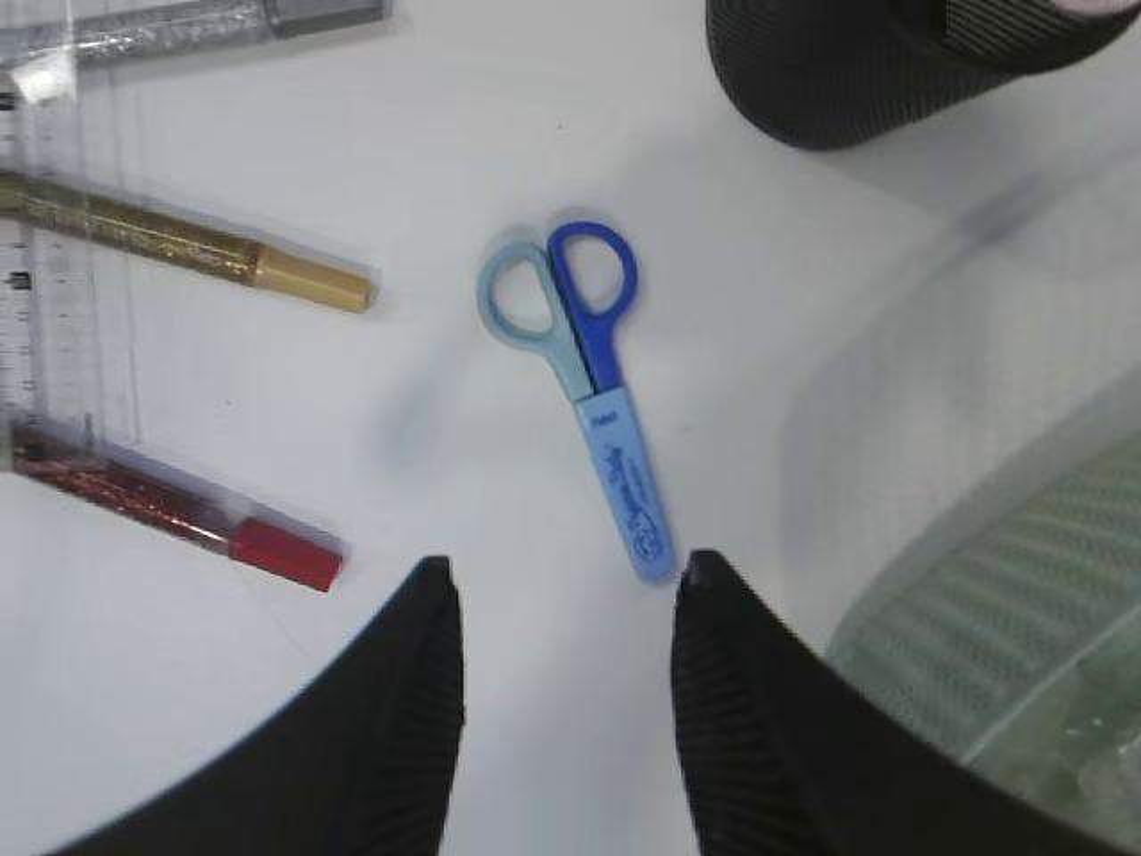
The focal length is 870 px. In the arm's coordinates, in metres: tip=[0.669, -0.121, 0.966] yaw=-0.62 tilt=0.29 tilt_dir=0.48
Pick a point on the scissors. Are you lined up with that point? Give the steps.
Scissors: at (576, 346)
Spot straight below the gripper: (488, 384)
Gap right in the picture ≈ 0.029 m
Gap up in the picture ≈ 0.012 m
Picture right, in the arm's axes = (cos(yaw), sin(yaw)) = (cos(-0.62), sin(-0.62)) = (0.814, -0.581)
Picture up, in the arm's axes = (-sin(yaw), cos(yaw)) = (0.581, 0.814)
Move = gap right × picture right + gap up × picture up = 0.029 × (0.814, -0.581) + 0.012 × (0.581, 0.814) = (0.031, -0.007) m
New position = tip + move = (0.669, -0.121) + (0.031, -0.007) = (0.700, -0.128) m
Length of the move = √(0.031² + (-0.007)²) = 0.032 m
Lined up (within 0.02 m)? 0.032 ≥ 0.02, so no
